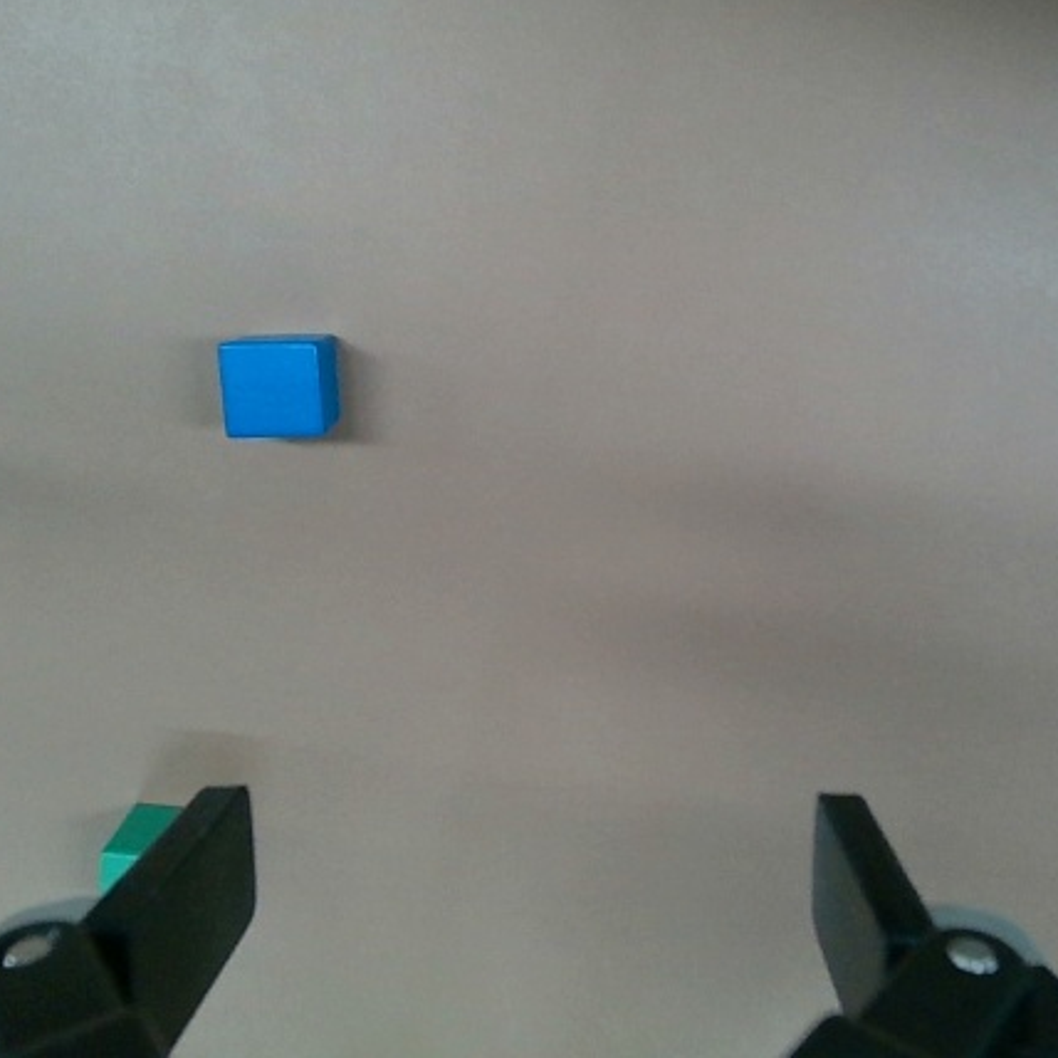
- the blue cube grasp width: 6.2cm
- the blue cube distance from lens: 48.4cm
